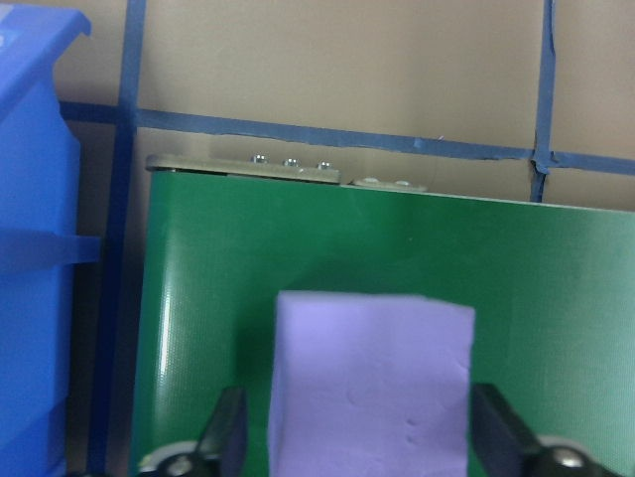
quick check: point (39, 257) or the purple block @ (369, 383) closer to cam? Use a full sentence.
When point (39, 257) and the purple block @ (369, 383) are compared by distance to the camera, the closer is the purple block @ (369, 383).

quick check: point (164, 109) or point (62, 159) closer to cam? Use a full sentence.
When point (164, 109) and point (62, 159) are compared by distance to the camera, the closer is point (62, 159).

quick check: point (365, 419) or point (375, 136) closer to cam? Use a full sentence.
When point (365, 419) and point (375, 136) are compared by distance to the camera, the closer is point (365, 419).

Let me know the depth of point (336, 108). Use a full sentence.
Along the camera's viewing axis, point (336, 108) is 263 mm out.

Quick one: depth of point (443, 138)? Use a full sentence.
The photo places point (443, 138) at a depth of 270 mm.

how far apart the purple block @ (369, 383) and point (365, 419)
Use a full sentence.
The distance from the purple block @ (369, 383) to point (365, 419) is 12 mm.

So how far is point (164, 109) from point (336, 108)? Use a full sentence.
distance from point (164, 109) to point (336, 108) is roughly 96 mm

